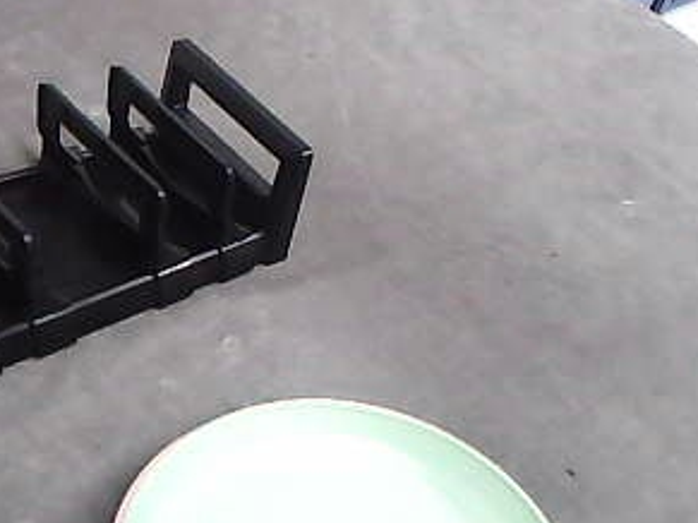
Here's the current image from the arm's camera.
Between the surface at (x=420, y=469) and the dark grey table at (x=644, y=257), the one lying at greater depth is the dark grey table at (x=644, y=257).
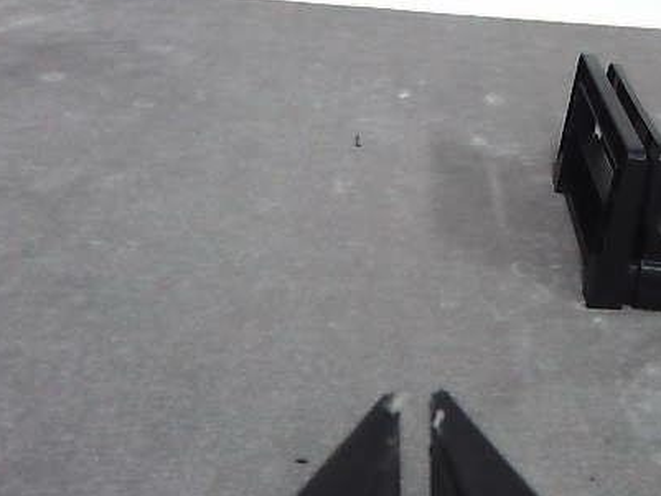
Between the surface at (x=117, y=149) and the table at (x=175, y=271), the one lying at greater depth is the surface at (x=117, y=149).
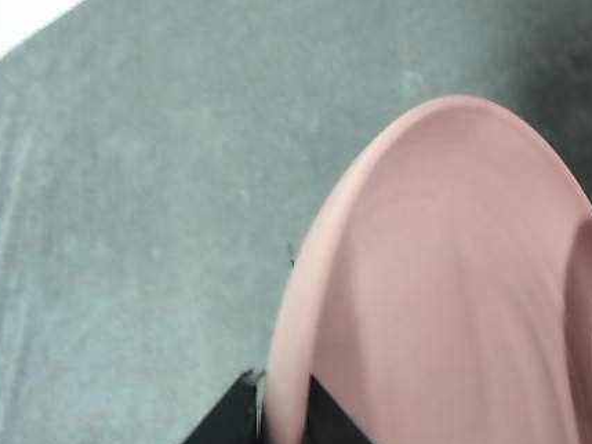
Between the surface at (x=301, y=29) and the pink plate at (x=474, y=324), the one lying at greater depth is the surface at (x=301, y=29).
